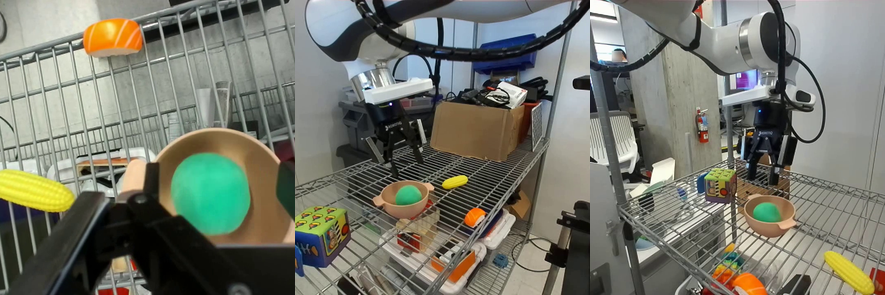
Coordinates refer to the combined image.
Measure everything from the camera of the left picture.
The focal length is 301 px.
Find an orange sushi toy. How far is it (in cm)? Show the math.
Location: (113, 36)
Edge pixels: (82, 40), (142, 34)
Span in pixels = √((142 - 82)² + (40 - 34)²) = 60 px
Physical span ≈ 5.9 cm
Distance = focal length × physical span / span in pixels = 301 × 5.9 / 60 = 29.6 cm
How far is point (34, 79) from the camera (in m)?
1.148
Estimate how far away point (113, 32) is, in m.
0.281
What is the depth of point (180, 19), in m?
0.311
